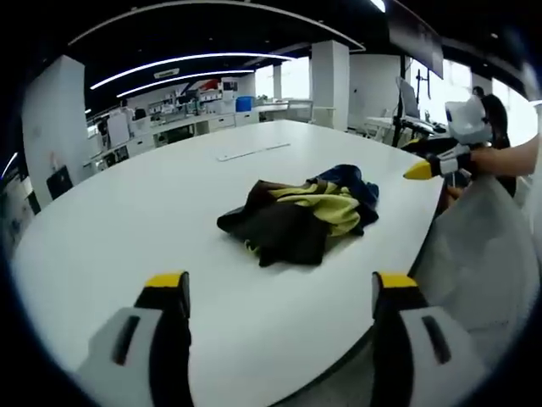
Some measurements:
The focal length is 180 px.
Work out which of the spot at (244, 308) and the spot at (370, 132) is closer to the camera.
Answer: spot at (244, 308)
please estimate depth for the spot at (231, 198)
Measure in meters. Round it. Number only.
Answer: 0.4
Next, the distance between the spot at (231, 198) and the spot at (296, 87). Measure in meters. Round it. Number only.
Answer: 6.4
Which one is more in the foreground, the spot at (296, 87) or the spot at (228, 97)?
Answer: spot at (228, 97)
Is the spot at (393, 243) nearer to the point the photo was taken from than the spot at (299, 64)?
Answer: Yes
